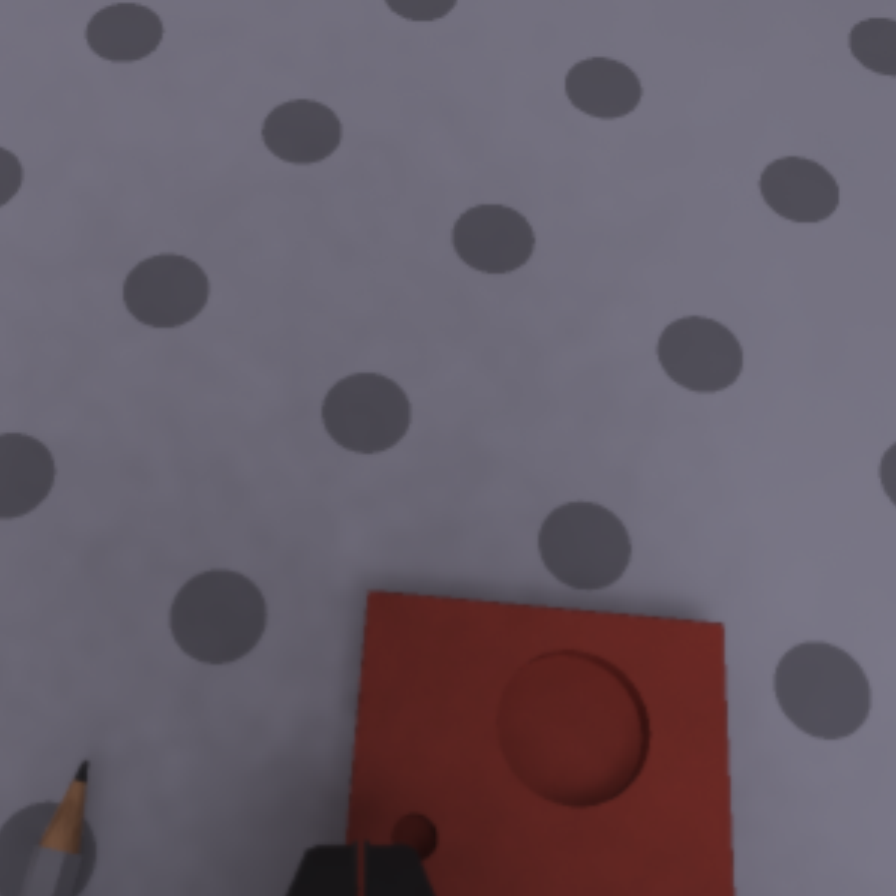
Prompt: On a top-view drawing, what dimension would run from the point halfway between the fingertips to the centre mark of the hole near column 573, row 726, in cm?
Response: 3.8

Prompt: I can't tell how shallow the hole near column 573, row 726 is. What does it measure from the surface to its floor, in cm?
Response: 0.5

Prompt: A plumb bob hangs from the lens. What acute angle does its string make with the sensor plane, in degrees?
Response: 66

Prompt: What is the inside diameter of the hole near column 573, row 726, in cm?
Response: 2.3

